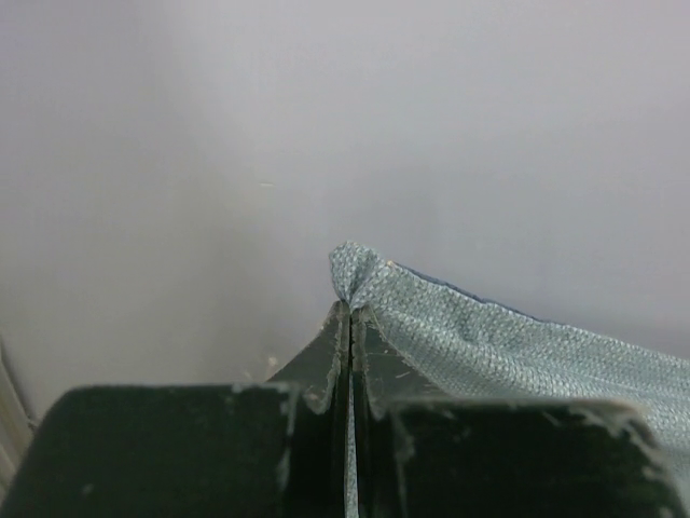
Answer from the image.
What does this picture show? A dark, worn two-jaw gripper pinches the corner of a grey-blue woven cloth in front of a plain pale surface.
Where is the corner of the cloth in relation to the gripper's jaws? The corner of the cloth is pinched between the tips of the gripper's jaws.
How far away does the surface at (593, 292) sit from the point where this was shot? 30.2 cm
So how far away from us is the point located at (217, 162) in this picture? 23.6 cm
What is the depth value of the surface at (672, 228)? 26.9 cm
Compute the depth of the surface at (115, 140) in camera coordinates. 22.9 cm
